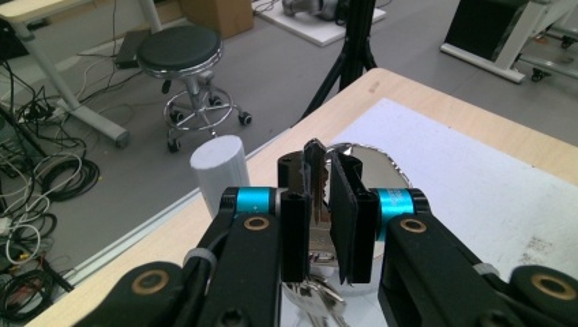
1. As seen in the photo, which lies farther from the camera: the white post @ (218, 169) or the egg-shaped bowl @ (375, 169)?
I think the egg-shaped bowl.
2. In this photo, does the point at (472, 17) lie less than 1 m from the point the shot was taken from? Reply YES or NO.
NO
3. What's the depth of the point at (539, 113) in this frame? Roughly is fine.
About 148 cm.
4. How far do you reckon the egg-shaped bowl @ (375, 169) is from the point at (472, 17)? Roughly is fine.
About 186 cm.
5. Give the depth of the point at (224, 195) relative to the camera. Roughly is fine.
That's 9 cm.
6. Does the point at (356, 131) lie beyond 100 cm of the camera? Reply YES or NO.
NO
